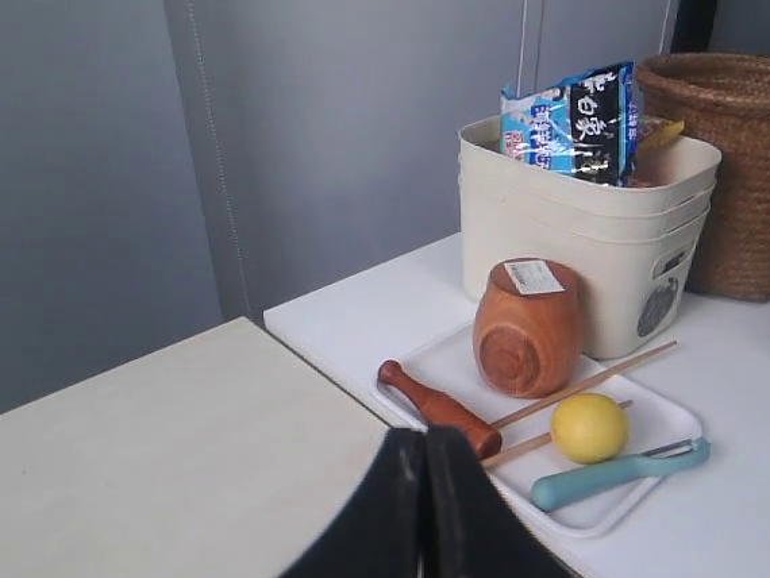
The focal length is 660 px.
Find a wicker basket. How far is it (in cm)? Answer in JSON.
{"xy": [757, 169], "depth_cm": 66.8}
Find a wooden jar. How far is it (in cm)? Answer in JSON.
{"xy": [528, 328], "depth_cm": 57.5}
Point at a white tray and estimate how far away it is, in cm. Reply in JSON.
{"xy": [646, 405], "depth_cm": 60.9}
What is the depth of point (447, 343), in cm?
69.9
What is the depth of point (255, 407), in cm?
63.3
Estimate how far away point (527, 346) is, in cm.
58.0
